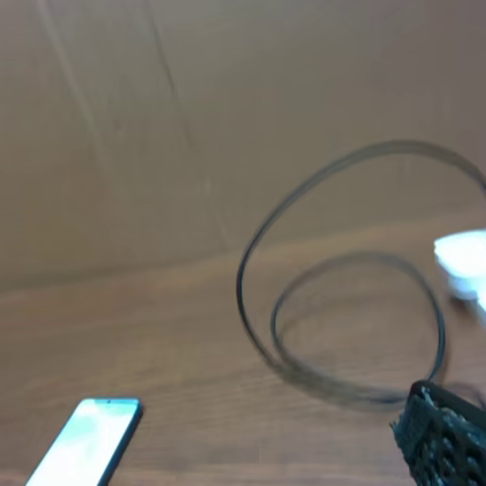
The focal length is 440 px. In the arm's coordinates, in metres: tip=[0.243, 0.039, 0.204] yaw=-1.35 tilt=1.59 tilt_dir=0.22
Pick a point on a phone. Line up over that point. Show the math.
Phone: pixel (81, 458)
Going straight down, the gripper lands: below the image
Offset right in the image ≈ -0.170 m
Offset up in the image ≈ 0.196 m
Image right, in the arm's axes = (cos(yaw), sin(yaw)) = (cos(-1.35), sin(-1.35)) = (0.219, -0.976)
Image up, in the arm's axes = (-sin(yaw), cos(yaw)) = (0.976, 0.219)
Move = offset right · image right + offset up · image up = -0.170 · (0.219, -0.976) + 0.196 · (0.976, 0.219) = (0.154, 0.209) m
Target = tip + move = (0.243, 0.039) + (0.154, 0.209) = (0.397, 0.248) m
Length of the move = √(0.154² + 0.209²) = 0.260 m
Lined up before the move (within 0.02 m)? 0.260 ≥ 0.02, so no
